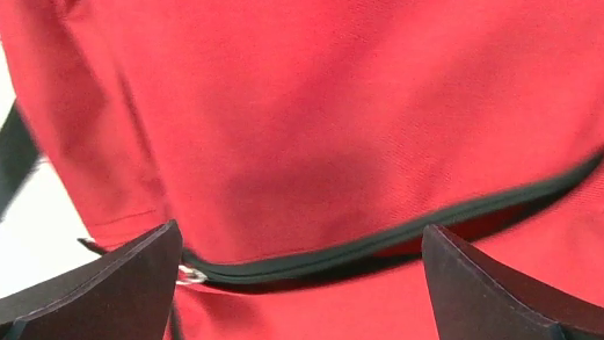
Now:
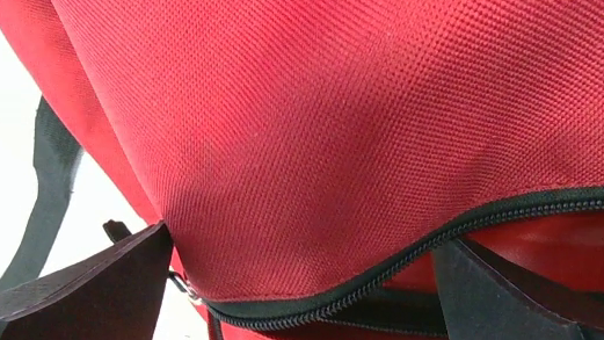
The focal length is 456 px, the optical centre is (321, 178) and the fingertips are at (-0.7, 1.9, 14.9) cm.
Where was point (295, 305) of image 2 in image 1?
[302, 258]
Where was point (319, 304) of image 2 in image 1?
[319, 259]
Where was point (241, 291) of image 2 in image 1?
[258, 253]
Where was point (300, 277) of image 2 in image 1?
[312, 242]
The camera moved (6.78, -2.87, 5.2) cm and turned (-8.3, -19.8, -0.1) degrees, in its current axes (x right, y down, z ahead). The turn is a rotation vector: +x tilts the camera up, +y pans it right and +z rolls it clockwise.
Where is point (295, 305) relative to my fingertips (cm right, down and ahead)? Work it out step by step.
Same point in image 1: (302, 258)
Lens distortion: small
Corrected for the turn = (302, 258) rotated by (8.3, 19.8, 0.1) degrees = (463, 193)
Disparity in x = 463 - 295 = 168 px
Pixels from centre = 463 - 321 = 142 px
Depth = (focal length * move right - pixels from centre * move ahead) / disparity = (456 * 6.78 - 142 * 5.2) / 168 = (3091.68 - 738.4) / 168 = 2353.28 / 168 = 14.0 cm
Right of the camera = (x - centre x) * depth / focal length = (295 - 321) * 14.0 / 456 = -0.8 cm
Down from the camera = (y - centre y) * depth / focal length = (305 - 178) * 14.0 / 456 = 3.9 cm
Offset = (right, down, depth) - fingertips = (-0.8, 3.9, 14.0) - (-0.7, 1.9, 14.9) = (-0.1, 2.0, -0.9) cm
Between the fingers? yes
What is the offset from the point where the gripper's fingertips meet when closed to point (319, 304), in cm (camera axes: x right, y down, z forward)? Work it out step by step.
Same point in image 1: (319, 259)
Lens distortion: small
Corrected for the turn = (319, 259) rotated by (8.3, 19.8, 0.1) degrees = (482, 194)
Disparity in x = 482 - 319 = 163 px
Pixels from centre = 482 - 321 = 161 px
Depth = (focal length * move right - pixels from centre * move ahead) / disparity = (456 * 6.78 - 161 * 5.2) / 163 = (3091.68 - 837.2) / 163 = 2254.48 / 163 = 13.8 cm
Right of the camera = (x - centre x) * depth / focal length = (319 - 321) * 13.8 / 456 = -0.1 cm
Down from the camera = (y - centre y) * depth / focal length = (304 - 178) * 13.8 / 456 = 3.8 cm
Offset = (right, down, depth) - fingertips = (-0.1, 3.8, 13.8) - (-0.7, 1.9, 14.9) = (0.6, 1.9, -1.1) cm
Between the fingers? yes
